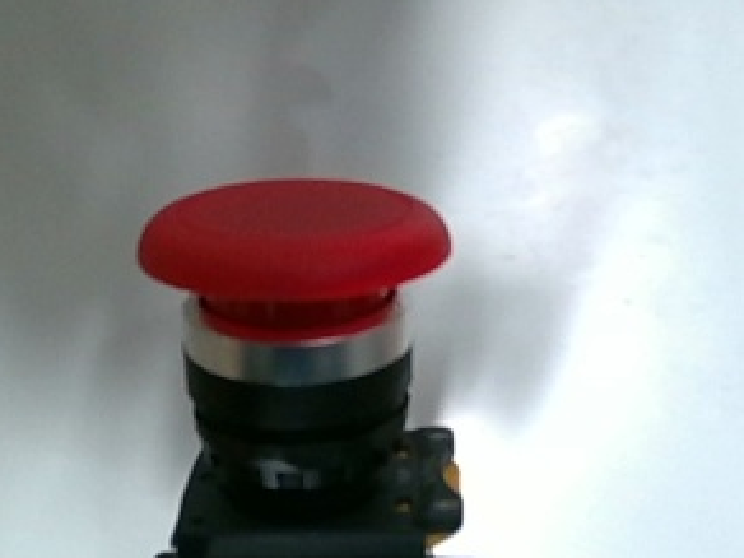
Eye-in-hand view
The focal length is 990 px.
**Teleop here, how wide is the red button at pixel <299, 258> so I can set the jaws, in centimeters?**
3.9 cm

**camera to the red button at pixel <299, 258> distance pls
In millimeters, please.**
120 mm

